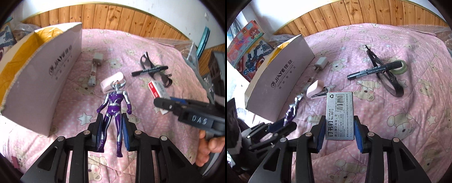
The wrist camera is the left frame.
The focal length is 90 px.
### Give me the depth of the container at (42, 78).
roughly 10.1 cm

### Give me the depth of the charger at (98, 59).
roughly 24.9 cm

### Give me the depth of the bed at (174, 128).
roughly 17.6 cm

